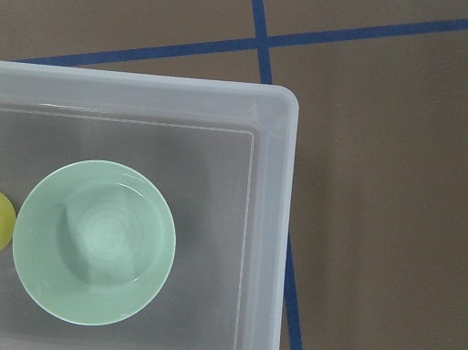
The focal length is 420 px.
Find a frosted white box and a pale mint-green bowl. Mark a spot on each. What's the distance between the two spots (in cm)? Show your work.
Frosted white box: at (278, 206), depth ≈ 27.3 cm
Pale mint-green bowl: at (95, 243), depth ≈ 35.8 cm
Gap across the image ≈ 14.6 cm
Depth gap = 35.8 - 27.3 = 8.5 cm
Distance = √(gap across the image² + depth gap²) = √(14.6² + 8.5²) = 16.9 cm
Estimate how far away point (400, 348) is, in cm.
34.8
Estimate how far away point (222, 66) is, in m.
0.371
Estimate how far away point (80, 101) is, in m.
0.345
